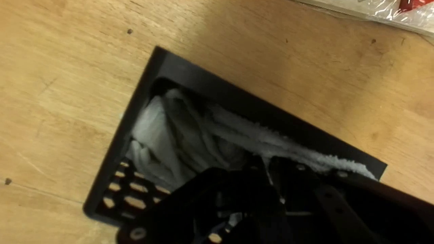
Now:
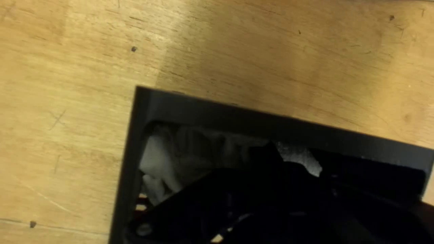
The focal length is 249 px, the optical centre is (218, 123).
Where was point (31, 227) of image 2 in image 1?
[6, 184]
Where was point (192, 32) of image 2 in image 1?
[187, 24]
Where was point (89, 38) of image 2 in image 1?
[89, 14]
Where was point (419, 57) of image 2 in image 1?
[393, 82]
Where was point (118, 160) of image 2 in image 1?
[99, 133]
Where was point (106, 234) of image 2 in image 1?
[79, 201]
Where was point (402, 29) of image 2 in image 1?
[381, 54]
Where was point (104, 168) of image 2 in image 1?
[85, 139]
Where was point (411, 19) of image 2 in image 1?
[390, 46]
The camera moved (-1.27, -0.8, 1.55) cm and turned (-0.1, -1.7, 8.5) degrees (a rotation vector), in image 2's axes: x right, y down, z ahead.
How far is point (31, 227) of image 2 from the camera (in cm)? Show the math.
In image 1: (6, 184)
Lens distortion: small
With the camera's turn undone = (6, 184) rotated by (0.1, 1.7, -8.5) degrees = (29, 211)
Parallax in y = 211 − 227 = -16 px
Pixels from centre = 211 − 123 = 88 px
Depth = (focal length × move down − pixels from centre × move ahead) ÷ parallax = (249 × (-0.8) − 88 × 1.55) ÷ (-16) = (-199.2 − 136.4) ÷ (-16) = -335.6 ÷ (-16) = 21.0 cm
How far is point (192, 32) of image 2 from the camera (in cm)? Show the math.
In image 1: (187, 24)
Lens distortion: small
With the camera's turn undone = (187, 24) rotated by (0.1, 1.7, -8.5) degrees = (180, 29)
Parallax in x = 180 − 192 = -12 px
Pixels from centre = 180 − 218 = -38 px
Depth = (focal length × move right − pixels from centre × move ahead) ÷ parallax = (249 × (-1.27) − (-38) × 1.55) ÷ (-12) = (-316.23 − (-58.9)) ÷ (-12) = -257.33 ÷ (-12) = 21.4 cm
